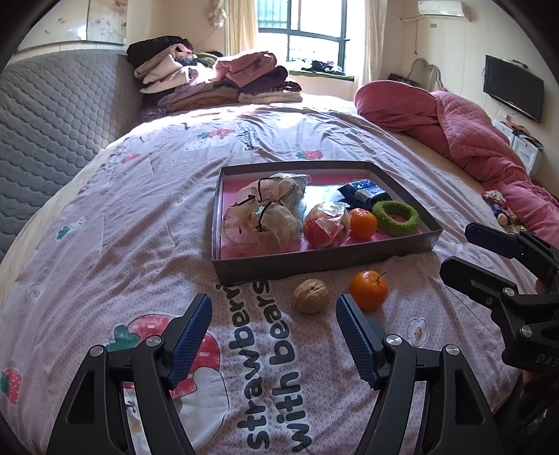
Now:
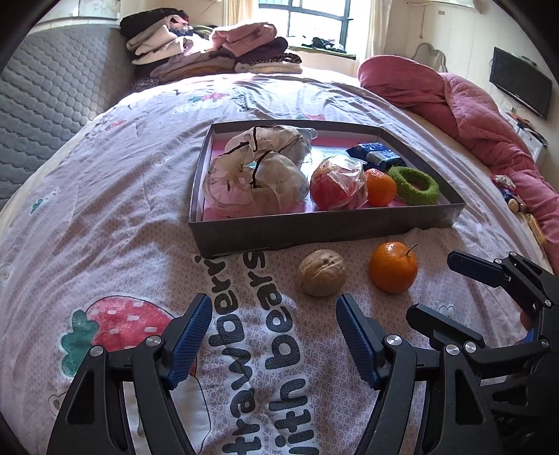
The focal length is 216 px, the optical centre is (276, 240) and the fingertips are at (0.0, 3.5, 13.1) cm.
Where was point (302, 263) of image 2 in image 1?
[296, 289]
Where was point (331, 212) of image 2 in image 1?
[318, 250]
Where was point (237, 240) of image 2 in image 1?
[247, 272]
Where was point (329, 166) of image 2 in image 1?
[318, 213]
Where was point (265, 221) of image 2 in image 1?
[268, 258]
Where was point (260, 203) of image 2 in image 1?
[265, 242]
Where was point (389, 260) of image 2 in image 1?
[362, 285]
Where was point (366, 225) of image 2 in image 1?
[349, 257]
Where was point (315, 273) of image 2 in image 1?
[304, 297]
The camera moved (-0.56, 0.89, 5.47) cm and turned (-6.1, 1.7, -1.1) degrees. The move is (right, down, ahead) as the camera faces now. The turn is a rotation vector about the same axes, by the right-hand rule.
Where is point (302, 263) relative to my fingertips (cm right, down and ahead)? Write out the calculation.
Same point in image 1: (296, 289)
Lens distortion: small
Corrected for the turn = (296, 289) rotated by (6.1, -1.7, 1.1) degrees = (289, 266)
Shift in x = 289 − 302 = -13 px
Pixels from centre = 289 − 276 = 13 px
Depth = (focal length × move right − pixels from centre × move ahead) / shift = (216 × (-0.56) − 13 × 5.47) / (-13) = (-120.96 − 71.11) / (-13) = -192.07 / (-13) = 14.8 cm
Right of the camera = (x − centre x) × depth / focal length = (302 − 276) × 14.8 / 216 = 1.8 cm
Down from the camera = (y − centre y) × depth / focal length = (263 − 240) × 14.8 / 216 = 1.6 cm
Offset = (right, down, depth) − fingertips = (1.8, 1.6, 14.8) − (0.0, 3.5, 13.1) = (1.8, -1.9, 1.7) cm
Between the fingers? no
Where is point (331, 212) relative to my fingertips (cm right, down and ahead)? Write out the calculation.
Same point in image 1: (318, 250)
Lens distortion: small
Corrected for the turn = (318, 250) rotated by (6.1, -1.7, 1.1) degrees = (311, 228)
Shift in x = 311 − 331 = -20 px
Pixels from centre = 311 − 276 = 35 px
Depth = (focal length × move right − pixels from centre × move ahead) / shift = (216 × (-0.56) − 35 × 5.47) / (-20) = (-120.96 − 191.45) / (-20) = -312.41 / (-20) = 15.6 cm
Right of the camera = (x − centre x) × depth / focal length = (331 − 276) × 15.6 / 216 = 4.0 cm
Down from the camera = (y − centre y) × depth / focal length = (212 − 240) × 15.6 / 216 = -2.0 cm
Offset = (right, down, depth) − fingertips = (4.0, -2.0, 15.6) − (0.0, 3.5, 13.1) = (4.0, -5.5, 2.5) cm
Between the fingers? no
